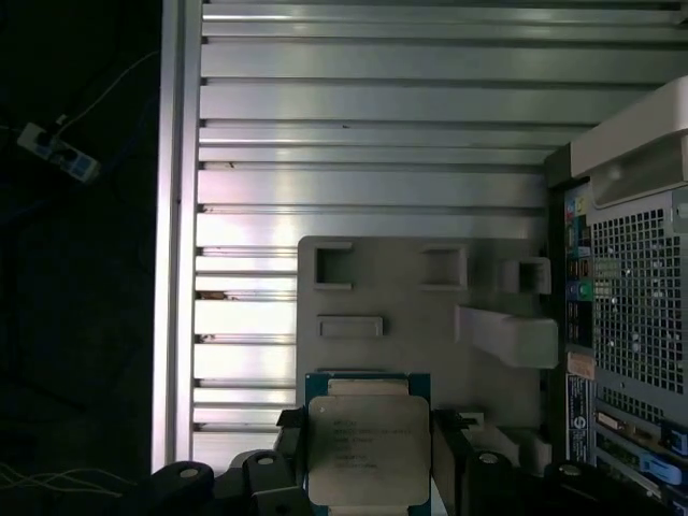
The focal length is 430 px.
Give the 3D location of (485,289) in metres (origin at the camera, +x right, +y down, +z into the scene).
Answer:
(0.127, 0.024, 0.381)

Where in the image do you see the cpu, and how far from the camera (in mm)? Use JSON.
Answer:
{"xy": [368, 443], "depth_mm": 143}

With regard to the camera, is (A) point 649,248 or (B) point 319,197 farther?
(B) point 319,197

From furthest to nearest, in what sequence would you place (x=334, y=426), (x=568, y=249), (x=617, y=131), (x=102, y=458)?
(x=102, y=458), (x=568, y=249), (x=617, y=131), (x=334, y=426)

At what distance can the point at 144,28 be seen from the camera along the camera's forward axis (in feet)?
4.07

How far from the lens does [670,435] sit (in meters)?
0.25

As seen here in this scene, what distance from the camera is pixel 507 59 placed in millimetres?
395

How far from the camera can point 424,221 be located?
38.8 centimetres

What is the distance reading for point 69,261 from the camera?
1.20 m

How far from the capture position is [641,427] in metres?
0.28

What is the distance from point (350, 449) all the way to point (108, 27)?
150.8cm

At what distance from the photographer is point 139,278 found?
1.20 metres

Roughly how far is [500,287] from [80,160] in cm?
125.7

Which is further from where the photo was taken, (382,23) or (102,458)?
(102,458)

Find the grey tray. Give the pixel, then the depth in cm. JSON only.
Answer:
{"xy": [410, 291], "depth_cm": 38.0}

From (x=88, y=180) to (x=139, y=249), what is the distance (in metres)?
0.25

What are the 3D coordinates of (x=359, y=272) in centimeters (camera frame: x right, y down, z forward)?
(1.4, 0.8, 38.1)

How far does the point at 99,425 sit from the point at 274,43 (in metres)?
1.21

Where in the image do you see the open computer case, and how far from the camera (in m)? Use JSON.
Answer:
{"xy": [635, 280], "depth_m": 0.283}

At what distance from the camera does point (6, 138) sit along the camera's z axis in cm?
122.2
